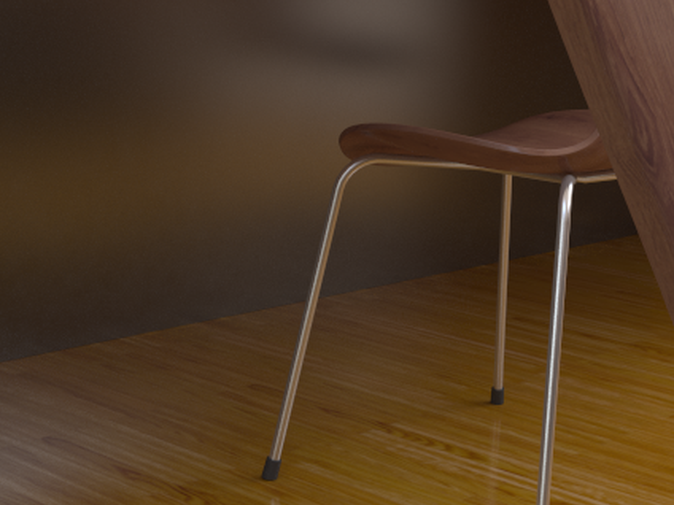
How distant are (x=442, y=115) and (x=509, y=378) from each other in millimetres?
738

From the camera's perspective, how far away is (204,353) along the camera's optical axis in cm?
205

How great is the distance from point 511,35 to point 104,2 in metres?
0.95

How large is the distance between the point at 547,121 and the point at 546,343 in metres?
0.57

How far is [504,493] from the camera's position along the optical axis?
1537 millimetres

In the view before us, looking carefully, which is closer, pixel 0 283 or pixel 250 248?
pixel 0 283

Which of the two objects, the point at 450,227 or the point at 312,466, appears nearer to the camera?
the point at 312,466

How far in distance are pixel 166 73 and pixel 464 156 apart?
831 millimetres

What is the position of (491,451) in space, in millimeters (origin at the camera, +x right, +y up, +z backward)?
(183, -235, -1669)

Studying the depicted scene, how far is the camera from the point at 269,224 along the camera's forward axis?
230cm

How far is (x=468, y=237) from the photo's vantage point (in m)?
2.69

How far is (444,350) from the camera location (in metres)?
2.11

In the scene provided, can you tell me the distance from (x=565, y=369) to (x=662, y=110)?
1.77 metres

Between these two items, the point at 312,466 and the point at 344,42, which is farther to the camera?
the point at 344,42

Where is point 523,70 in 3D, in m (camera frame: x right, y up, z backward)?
(0.36, 0.36, -2.73)

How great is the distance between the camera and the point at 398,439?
171 cm

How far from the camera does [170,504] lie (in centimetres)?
149

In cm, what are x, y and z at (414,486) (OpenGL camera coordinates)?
(8, -25, -155)

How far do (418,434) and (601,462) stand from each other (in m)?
0.23

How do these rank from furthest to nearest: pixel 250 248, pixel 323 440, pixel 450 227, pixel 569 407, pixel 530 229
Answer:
pixel 530 229 > pixel 450 227 > pixel 250 248 > pixel 569 407 > pixel 323 440

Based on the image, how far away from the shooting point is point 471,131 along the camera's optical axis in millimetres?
2640

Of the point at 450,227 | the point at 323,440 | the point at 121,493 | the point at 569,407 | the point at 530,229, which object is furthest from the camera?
the point at 530,229

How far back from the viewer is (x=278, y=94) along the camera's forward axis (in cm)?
227
